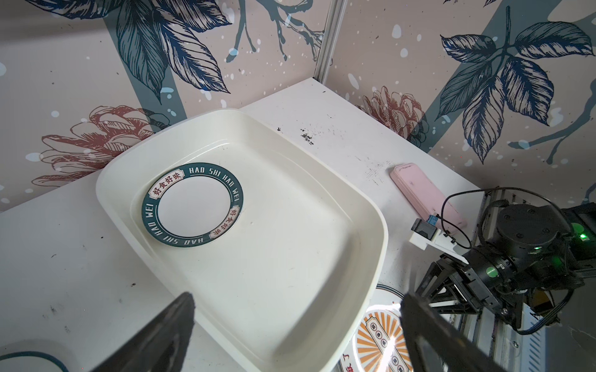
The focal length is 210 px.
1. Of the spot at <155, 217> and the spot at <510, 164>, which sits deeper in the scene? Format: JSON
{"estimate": "spot at <510, 164>"}
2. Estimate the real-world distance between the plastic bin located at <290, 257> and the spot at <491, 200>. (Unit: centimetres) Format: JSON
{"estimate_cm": 64.1}
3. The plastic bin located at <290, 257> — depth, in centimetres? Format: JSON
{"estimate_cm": 40.9}
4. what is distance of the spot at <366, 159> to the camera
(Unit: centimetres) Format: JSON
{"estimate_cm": 62.1}
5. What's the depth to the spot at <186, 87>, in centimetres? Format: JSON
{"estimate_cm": 51.2}
